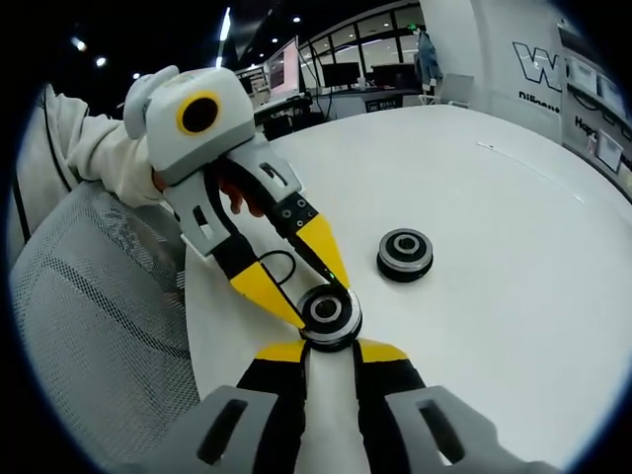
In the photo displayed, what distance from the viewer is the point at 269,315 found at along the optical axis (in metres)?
0.147

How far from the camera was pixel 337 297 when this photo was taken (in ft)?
0.412

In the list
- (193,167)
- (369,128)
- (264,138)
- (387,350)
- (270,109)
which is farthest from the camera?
(270,109)

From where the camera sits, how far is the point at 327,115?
2.178m

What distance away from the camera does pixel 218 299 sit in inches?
6.55

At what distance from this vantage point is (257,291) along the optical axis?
0.109 meters

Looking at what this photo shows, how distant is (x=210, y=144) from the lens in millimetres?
108

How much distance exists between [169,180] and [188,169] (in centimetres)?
1.5

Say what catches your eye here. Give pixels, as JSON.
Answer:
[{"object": "black rubber ring", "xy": [328, 314]}]

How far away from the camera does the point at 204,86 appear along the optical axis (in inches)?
3.00

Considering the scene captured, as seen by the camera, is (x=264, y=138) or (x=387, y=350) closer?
(x=387, y=350)

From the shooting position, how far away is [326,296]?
12.7 centimetres

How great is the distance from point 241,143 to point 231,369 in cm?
16.1

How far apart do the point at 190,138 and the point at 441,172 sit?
294 millimetres

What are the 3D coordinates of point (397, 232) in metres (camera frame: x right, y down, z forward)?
(0.056, -0.008, 0.158)

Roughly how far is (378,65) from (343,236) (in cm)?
365.1

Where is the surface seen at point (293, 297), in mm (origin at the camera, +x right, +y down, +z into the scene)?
(-25, 42, 155)

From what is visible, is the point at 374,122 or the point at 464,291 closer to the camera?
the point at 464,291
